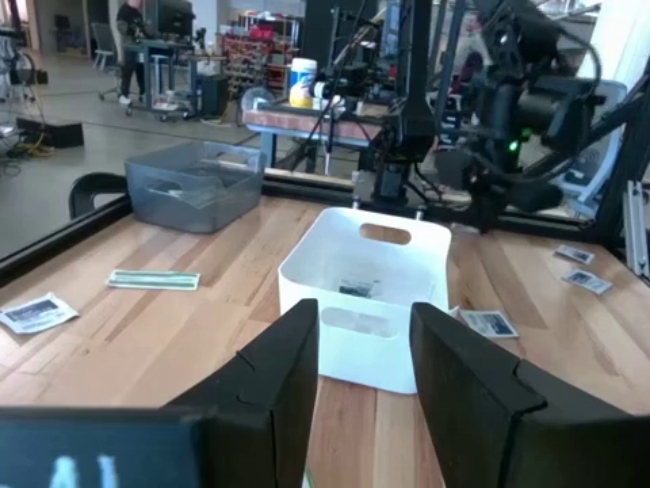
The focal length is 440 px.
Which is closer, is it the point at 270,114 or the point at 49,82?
the point at 270,114

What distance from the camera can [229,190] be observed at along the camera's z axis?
0.60 metres

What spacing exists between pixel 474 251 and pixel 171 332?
1.433ft

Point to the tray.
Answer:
(304,271)

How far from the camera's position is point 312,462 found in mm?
275

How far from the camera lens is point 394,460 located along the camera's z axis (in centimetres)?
28.3

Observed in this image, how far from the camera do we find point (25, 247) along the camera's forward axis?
0.48 metres

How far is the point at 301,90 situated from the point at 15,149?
118.14 inches

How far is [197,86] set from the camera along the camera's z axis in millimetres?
4368

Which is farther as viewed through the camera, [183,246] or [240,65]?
[240,65]

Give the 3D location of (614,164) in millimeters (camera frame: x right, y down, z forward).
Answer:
(455, -125, 679)

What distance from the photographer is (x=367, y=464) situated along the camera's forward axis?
0.28 meters

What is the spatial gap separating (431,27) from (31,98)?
4.76 meters

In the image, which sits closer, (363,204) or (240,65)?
(363,204)

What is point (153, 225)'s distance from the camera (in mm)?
596

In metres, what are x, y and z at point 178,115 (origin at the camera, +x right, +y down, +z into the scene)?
(-1.498, -1.304, 4.504)

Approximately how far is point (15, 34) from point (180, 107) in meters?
1.42

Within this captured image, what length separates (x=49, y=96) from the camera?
473.7 cm
